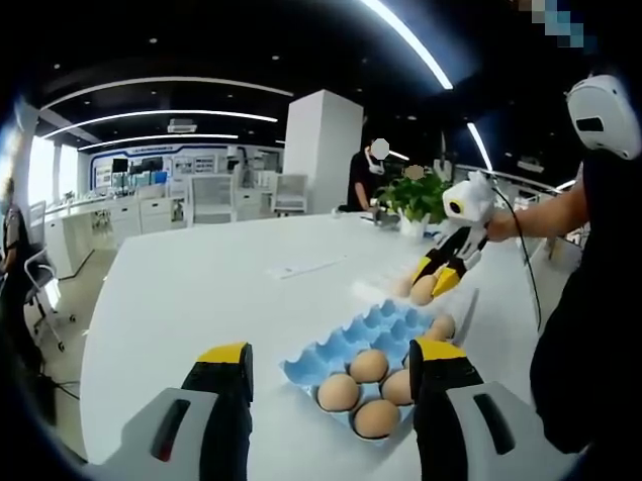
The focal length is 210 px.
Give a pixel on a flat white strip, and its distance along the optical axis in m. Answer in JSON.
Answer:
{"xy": [303, 268], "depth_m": 0.554}

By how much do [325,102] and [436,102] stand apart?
2105 millimetres

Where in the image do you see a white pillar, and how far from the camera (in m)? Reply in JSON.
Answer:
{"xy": [321, 150], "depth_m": 3.249}

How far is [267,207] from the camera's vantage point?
275.0 cm

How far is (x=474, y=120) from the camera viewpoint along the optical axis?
9.726ft

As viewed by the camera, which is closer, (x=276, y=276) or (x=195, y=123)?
(x=276, y=276)

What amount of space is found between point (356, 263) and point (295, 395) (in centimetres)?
45.2

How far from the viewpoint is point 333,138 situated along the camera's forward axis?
330.9 cm

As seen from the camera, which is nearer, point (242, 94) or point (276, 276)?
point (276, 276)

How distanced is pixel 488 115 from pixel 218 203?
15.244ft

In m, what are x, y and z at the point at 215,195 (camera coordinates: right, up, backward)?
(-0.994, 0.425, -1.820)

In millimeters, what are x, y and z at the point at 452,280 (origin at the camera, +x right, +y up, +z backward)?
(189, -57, -264)

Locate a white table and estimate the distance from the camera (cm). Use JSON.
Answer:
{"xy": [199, 291], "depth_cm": 38.9}

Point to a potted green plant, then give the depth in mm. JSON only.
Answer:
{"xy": [417, 197], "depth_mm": 853}

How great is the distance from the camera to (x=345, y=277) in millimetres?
521

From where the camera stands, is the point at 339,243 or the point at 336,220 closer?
the point at 339,243

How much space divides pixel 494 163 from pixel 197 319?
669.2cm

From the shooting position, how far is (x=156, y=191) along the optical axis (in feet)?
6.314

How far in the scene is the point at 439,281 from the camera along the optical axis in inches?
10.80

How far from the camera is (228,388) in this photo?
0.061 metres

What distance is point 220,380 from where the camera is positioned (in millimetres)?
65
